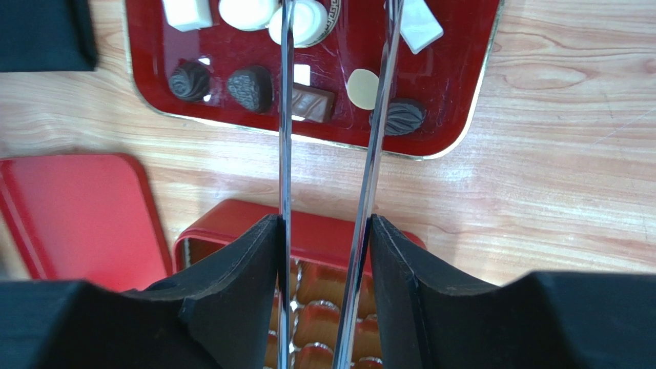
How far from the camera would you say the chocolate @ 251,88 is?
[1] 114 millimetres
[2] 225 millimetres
[2]
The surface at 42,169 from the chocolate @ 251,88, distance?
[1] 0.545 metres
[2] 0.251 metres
[2]
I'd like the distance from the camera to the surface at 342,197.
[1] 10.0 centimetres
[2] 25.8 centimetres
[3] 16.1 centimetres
[2]
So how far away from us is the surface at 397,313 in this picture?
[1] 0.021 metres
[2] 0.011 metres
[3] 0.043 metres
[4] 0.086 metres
[4]
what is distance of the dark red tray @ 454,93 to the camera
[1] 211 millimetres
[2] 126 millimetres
[1]
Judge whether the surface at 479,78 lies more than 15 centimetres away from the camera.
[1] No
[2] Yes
[2]
